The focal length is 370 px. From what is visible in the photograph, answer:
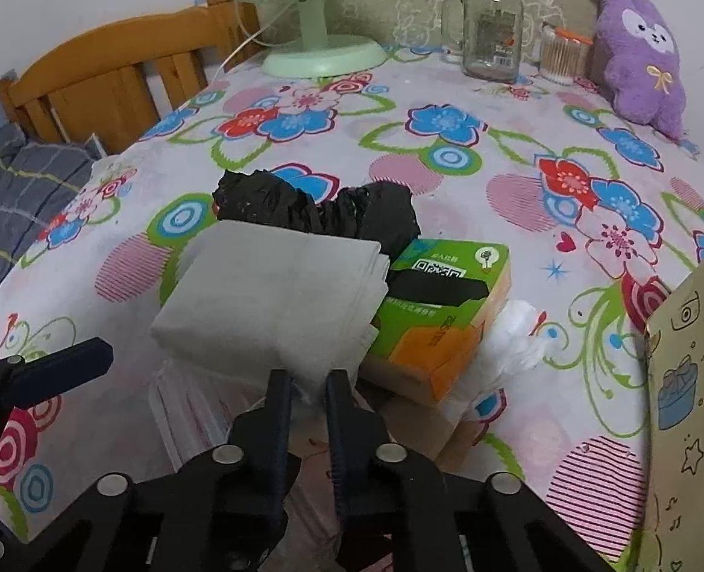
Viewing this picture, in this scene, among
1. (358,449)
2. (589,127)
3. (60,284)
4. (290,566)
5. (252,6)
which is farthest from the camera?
(252,6)

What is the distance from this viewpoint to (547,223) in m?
0.220

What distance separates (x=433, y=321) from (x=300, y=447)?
69mm

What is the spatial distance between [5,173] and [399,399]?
1103 mm

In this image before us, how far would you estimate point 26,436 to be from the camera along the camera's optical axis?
5.27 inches

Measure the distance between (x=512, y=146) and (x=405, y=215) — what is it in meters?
0.172

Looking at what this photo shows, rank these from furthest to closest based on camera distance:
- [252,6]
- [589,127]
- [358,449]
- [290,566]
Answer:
[252,6], [589,127], [290,566], [358,449]

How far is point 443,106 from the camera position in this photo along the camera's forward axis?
1.090 ft

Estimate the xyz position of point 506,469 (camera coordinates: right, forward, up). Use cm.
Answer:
(6.5, 13.0, -7.4)

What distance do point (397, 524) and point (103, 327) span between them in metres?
0.197

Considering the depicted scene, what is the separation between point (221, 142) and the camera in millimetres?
309

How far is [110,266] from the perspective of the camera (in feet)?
0.700

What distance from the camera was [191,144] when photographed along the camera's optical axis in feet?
1.030

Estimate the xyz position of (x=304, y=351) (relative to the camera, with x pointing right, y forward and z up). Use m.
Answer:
(-0.016, 0.122, -0.022)

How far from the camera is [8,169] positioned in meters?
0.633

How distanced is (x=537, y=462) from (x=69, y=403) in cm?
23.2

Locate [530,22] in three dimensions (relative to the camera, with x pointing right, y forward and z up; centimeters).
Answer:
(28.5, 41.0, 39.4)

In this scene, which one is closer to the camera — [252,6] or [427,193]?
[427,193]

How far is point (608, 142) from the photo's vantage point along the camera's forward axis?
29.8 cm

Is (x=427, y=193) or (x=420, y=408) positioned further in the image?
(x=427, y=193)

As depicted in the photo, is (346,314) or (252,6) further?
(252,6)

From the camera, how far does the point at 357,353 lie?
0.415 ft

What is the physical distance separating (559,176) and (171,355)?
29.2 centimetres
